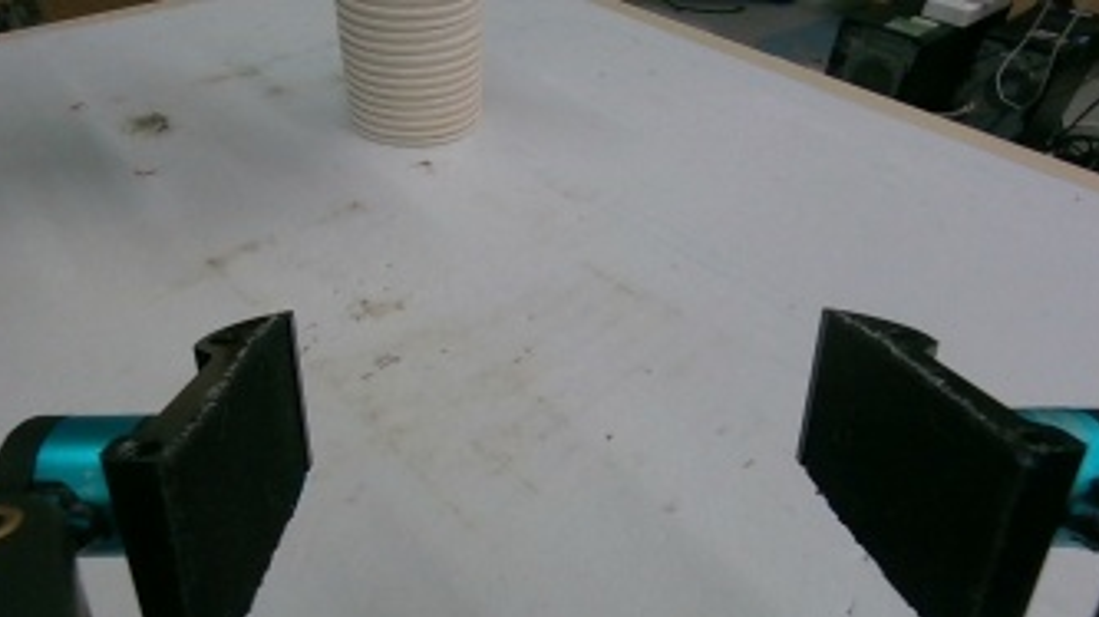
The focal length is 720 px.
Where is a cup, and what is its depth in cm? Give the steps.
Location: (414, 41)
Edge pixels: (344, 72), (480, 72)
Size in pixels = 480 - 344 = 136 px
Real size: about 6.8 cm
Depth = focal length * real size / size in pixels = 720 * 6.8 / 136 = 36.0 cm
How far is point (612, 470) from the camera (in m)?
0.22
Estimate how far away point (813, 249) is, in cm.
31.2
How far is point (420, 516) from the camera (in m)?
0.21
